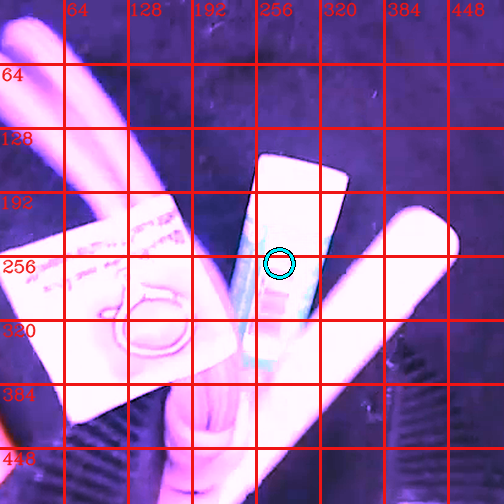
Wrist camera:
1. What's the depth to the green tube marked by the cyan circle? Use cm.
approximately 12.8 cm
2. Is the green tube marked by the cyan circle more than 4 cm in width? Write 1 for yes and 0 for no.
0
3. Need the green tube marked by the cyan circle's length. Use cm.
approximately 5.5 cm
